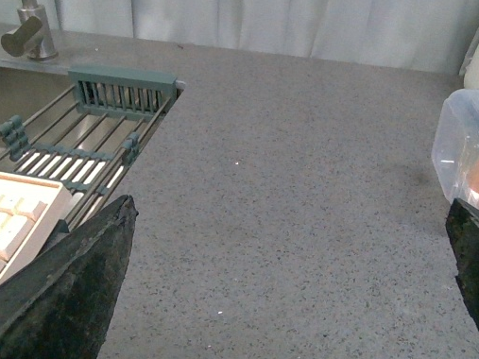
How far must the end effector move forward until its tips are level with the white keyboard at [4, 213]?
~165 millimeters
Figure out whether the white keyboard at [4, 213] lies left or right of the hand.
left
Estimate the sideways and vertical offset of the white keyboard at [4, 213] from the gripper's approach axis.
left by 221 millimeters, down by 147 millimeters
